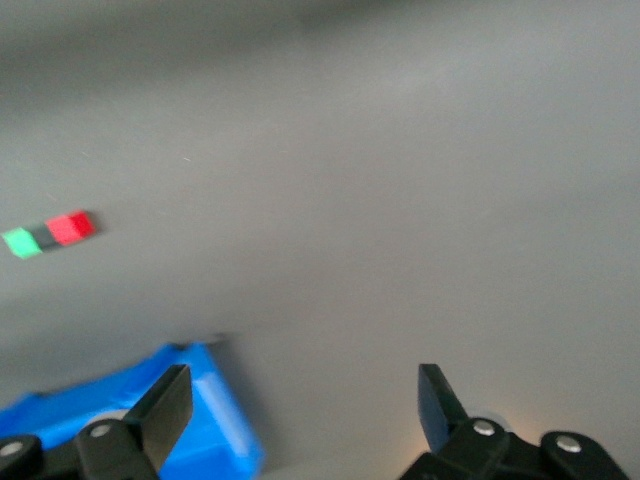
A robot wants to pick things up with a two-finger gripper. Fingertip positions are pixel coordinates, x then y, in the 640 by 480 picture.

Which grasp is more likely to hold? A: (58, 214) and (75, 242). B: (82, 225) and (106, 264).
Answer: A

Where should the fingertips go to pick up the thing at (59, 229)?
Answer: [[61, 206], [88, 244]]

